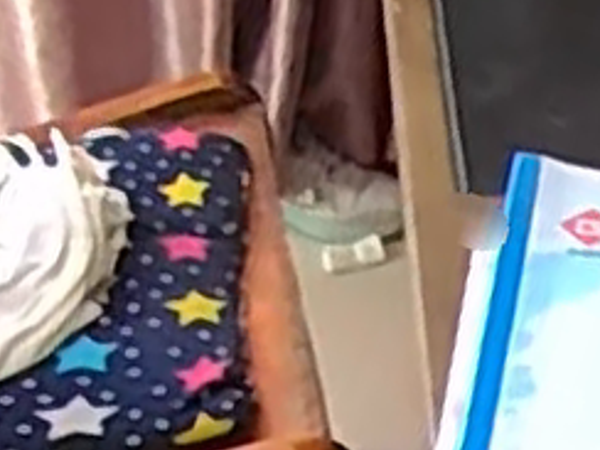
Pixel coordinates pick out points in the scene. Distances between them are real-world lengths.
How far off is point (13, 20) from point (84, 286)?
2.507ft

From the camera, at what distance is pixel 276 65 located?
5.731 ft

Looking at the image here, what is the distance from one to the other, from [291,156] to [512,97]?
1138 mm

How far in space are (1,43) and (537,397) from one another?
1.446 meters

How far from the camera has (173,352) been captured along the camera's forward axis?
107.9 centimetres

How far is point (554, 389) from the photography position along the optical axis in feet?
1.638

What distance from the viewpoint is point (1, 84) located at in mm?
1883

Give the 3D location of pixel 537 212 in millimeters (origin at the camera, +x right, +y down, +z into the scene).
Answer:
(85, -4, 565)

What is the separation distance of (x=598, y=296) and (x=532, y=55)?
22.0cm

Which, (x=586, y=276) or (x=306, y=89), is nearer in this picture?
(x=586, y=276)

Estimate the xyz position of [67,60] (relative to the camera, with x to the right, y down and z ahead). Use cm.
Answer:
(-26.7, -18.9, 182.0)

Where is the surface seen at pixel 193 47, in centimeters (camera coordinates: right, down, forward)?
(-12.3, -20.3, 182.0)

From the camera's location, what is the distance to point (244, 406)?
104.2 centimetres

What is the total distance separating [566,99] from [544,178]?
0.412 feet

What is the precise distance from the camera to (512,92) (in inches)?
27.68

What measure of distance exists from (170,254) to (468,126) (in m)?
0.516

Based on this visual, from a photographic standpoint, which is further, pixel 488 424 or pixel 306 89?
pixel 306 89

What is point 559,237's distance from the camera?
557 millimetres

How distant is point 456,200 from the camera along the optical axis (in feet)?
2.119

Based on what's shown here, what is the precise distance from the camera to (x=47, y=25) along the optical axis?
181.7 cm
